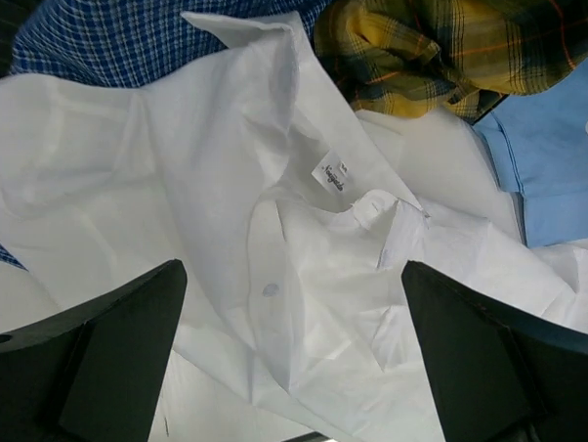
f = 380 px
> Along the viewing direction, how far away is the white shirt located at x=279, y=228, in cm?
About 24.1 cm.
